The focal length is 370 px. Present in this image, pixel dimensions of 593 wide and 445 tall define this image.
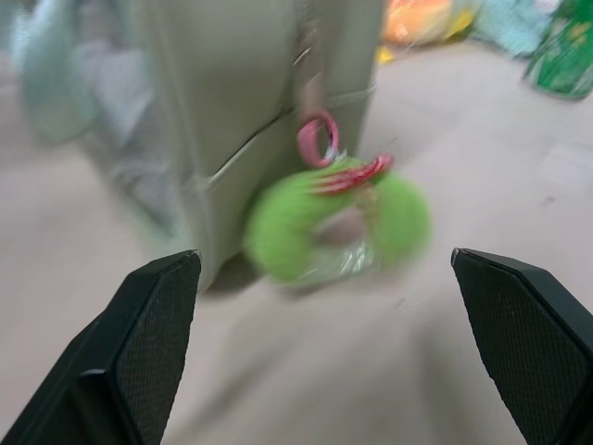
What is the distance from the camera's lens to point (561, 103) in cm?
32.6

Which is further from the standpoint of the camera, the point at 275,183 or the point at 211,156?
the point at 275,183

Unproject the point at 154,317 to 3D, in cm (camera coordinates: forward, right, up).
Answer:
(7.0, -2.6, -1.8)

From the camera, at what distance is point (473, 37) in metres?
0.40

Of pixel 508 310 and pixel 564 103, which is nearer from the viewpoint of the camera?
pixel 508 310

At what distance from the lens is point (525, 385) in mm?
71

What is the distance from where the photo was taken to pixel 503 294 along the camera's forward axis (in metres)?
0.08

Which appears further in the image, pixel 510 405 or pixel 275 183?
pixel 275 183

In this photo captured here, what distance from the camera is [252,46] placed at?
0.362 ft

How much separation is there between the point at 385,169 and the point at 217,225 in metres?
0.07

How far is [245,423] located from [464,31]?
1.447 ft

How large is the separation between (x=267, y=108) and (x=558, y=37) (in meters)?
0.31

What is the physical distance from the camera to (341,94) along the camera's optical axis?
166 mm

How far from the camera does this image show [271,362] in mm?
152

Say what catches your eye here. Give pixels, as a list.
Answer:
- green plush keychain (339,226)

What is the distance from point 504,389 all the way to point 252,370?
98mm

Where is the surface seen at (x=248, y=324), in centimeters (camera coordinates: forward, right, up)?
(16.3, -1.9, -4.6)

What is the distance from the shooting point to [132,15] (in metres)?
0.08
